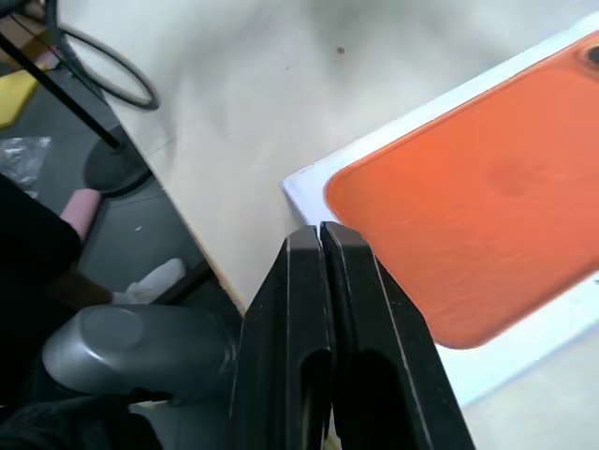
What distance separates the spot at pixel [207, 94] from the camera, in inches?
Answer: 11.8 inches
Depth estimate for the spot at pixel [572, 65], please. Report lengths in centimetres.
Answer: 16.3 centimetres
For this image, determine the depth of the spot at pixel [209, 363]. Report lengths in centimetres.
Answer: 40.6 centimetres
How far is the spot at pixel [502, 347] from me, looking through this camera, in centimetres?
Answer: 10.5 centimetres
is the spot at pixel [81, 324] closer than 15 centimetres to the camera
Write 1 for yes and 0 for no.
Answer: 0
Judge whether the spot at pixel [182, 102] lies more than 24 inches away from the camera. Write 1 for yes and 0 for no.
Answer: 0
